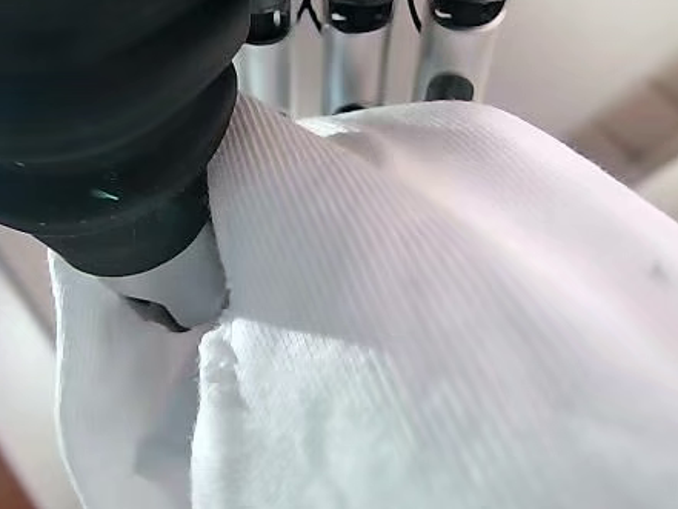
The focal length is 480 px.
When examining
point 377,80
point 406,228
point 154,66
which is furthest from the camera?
point 377,80

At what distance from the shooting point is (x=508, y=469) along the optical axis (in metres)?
0.075

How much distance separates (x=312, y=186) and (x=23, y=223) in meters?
0.049

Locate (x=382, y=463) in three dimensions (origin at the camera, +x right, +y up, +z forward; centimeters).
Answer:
(0.7, -3.4, 7.9)

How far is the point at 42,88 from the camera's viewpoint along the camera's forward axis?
0.058m

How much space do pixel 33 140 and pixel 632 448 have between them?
95 mm

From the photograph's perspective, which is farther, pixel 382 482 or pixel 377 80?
pixel 377 80

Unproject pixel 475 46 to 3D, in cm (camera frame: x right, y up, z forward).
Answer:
(3.5, 5.5, 13.6)

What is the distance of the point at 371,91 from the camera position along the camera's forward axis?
15.5 centimetres

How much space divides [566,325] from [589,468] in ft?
0.071

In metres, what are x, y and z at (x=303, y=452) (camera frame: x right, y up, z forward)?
(-0.006, -0.034, 0.084)

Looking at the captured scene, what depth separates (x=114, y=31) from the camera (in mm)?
58

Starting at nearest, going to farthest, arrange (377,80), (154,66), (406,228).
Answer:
(154,66)
(406,228)
(377,80)

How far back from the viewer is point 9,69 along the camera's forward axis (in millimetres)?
56

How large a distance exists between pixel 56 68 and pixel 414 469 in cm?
7.7

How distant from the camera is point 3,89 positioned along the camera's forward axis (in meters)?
0.057

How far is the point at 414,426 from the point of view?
79 millimetres

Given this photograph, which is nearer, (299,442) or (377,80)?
(299,442)

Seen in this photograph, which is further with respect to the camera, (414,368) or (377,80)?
(377,80)

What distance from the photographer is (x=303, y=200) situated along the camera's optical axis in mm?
90

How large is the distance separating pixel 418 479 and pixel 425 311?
0.026 metres

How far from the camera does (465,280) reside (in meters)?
0.087

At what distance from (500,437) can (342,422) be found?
2.4 cm
